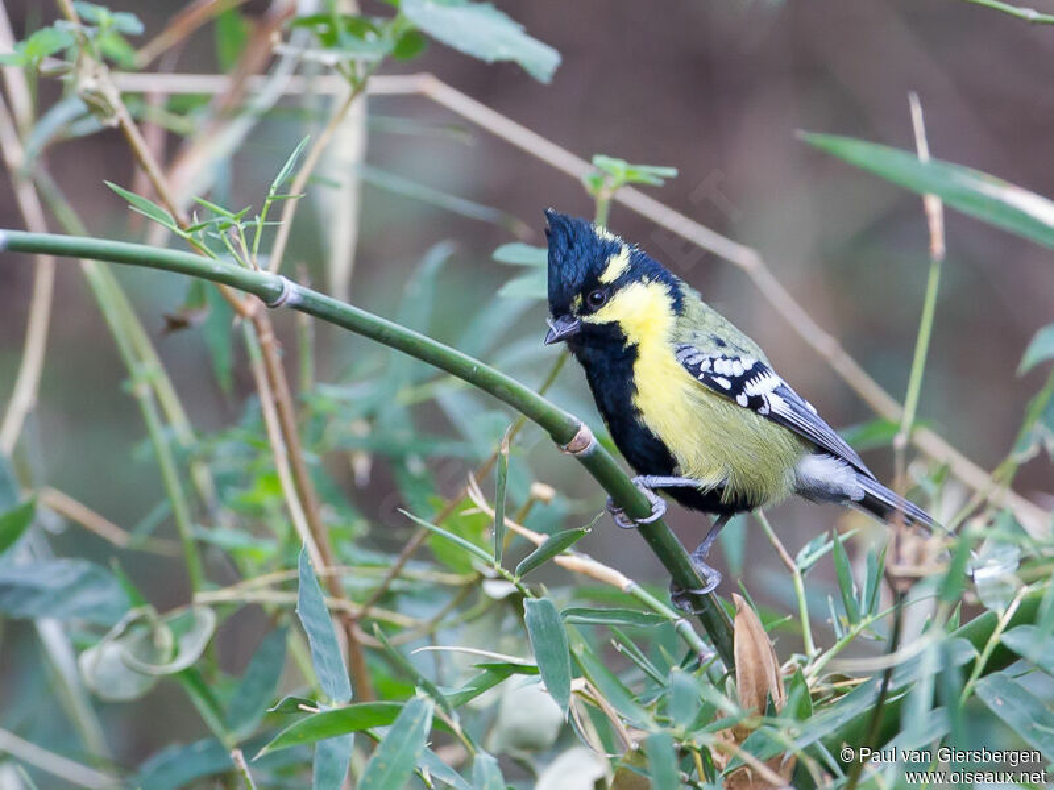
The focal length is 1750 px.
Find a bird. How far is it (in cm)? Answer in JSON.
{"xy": [694, 395], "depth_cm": 48.8}
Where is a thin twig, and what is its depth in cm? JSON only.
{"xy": [929, 304], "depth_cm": 43.2}
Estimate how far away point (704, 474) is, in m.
0.478
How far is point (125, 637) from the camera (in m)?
0.452
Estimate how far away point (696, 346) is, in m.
0.498
